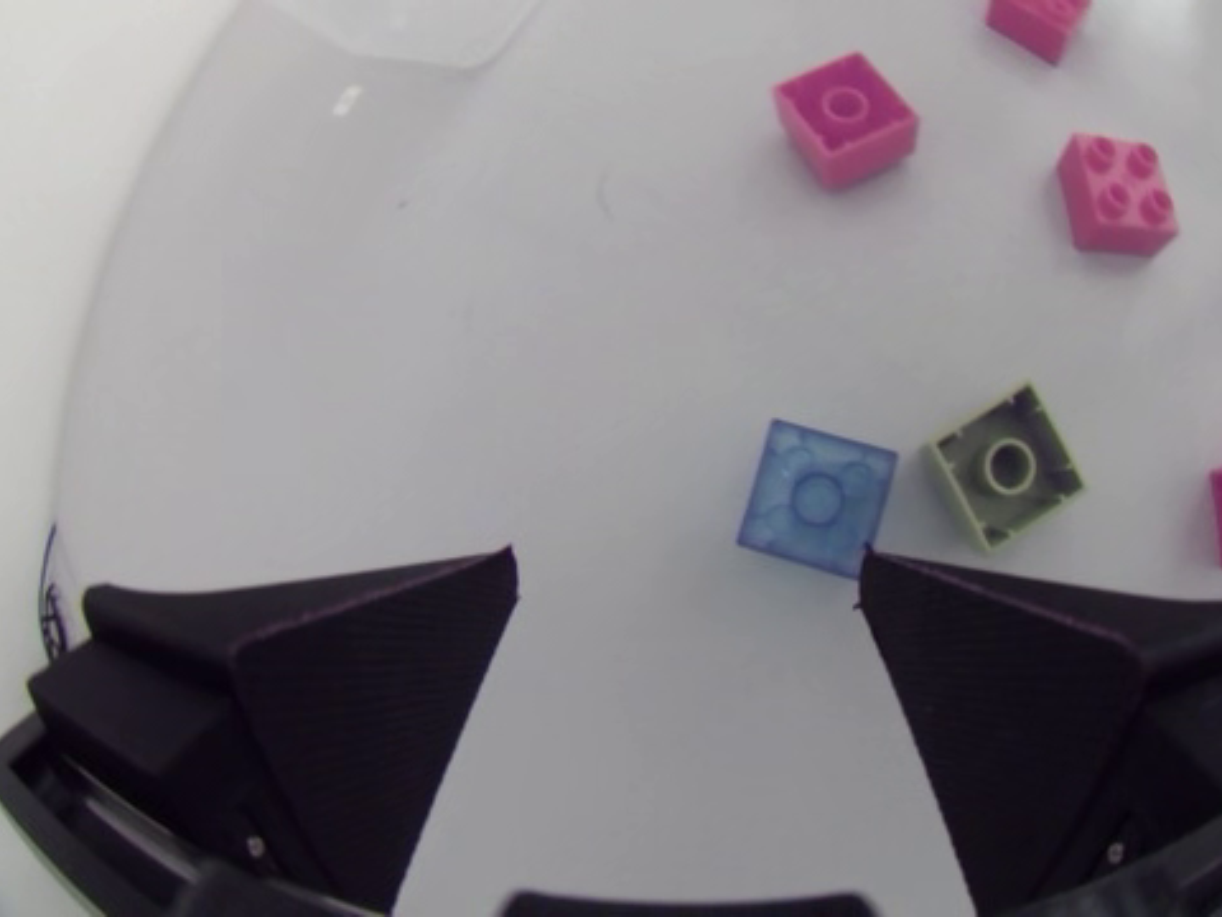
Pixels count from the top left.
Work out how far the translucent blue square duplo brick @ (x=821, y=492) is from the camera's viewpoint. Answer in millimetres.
131

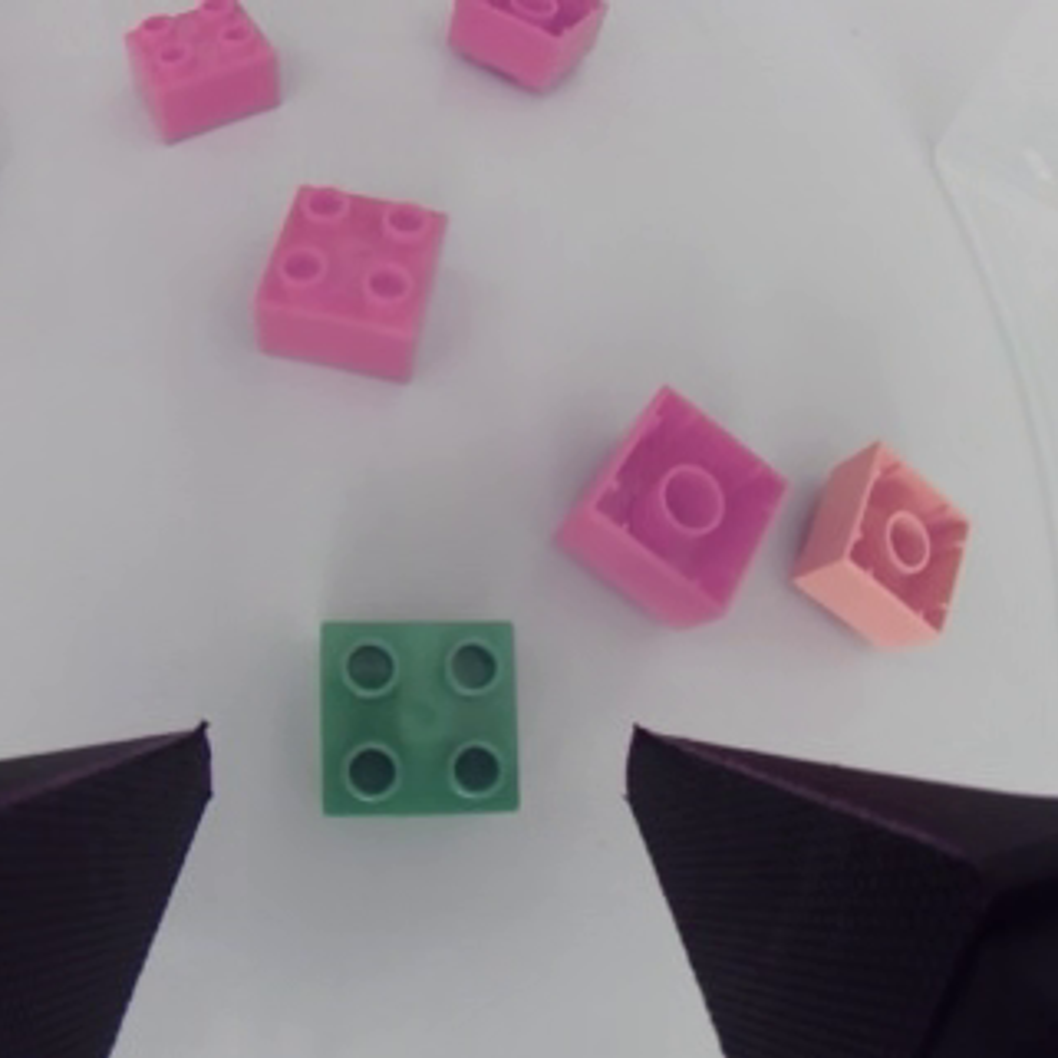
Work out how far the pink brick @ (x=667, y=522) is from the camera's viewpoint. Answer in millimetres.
127

